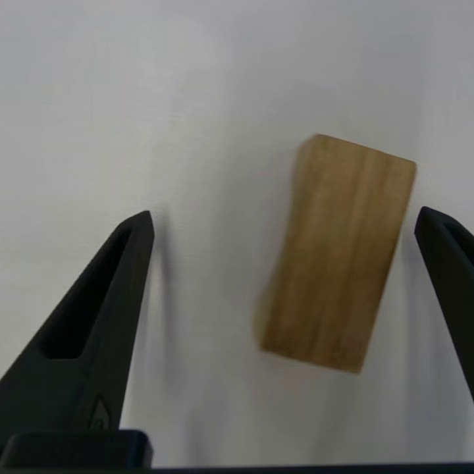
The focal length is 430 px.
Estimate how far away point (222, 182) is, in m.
0.131
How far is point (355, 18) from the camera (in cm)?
13.1
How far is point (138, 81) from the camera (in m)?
0.126
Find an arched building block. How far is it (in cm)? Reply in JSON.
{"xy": [338, 253], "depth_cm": 11.3}
